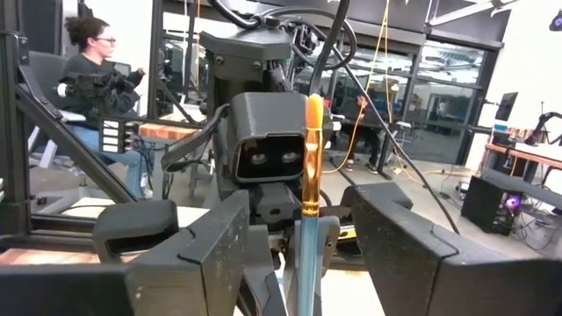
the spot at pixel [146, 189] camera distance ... 5.4 feet.
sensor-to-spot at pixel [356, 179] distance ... 12.2 feet.
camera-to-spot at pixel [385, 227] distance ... 0.3 feet.
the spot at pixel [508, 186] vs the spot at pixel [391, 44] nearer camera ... The spot at pixel [508, 186].
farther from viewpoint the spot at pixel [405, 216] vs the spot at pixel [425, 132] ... The spot at pixel [425, 132].
